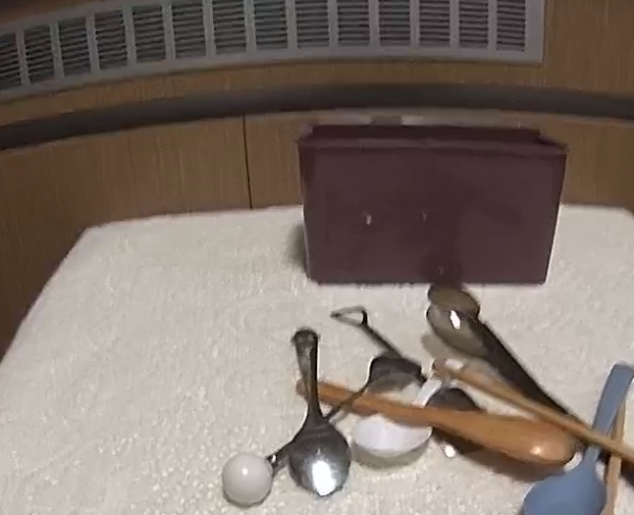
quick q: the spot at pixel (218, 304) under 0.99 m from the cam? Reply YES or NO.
YES

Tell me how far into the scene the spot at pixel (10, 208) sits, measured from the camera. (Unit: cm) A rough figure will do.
approximately 58 cm

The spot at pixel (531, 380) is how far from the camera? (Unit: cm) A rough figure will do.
approximately 31 cm

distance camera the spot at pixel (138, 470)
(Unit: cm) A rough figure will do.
approximately 26 cm

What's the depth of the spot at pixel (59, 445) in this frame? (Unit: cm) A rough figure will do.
approximately 28 cm

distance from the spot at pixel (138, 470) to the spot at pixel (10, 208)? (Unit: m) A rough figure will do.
approximately 0.43 m

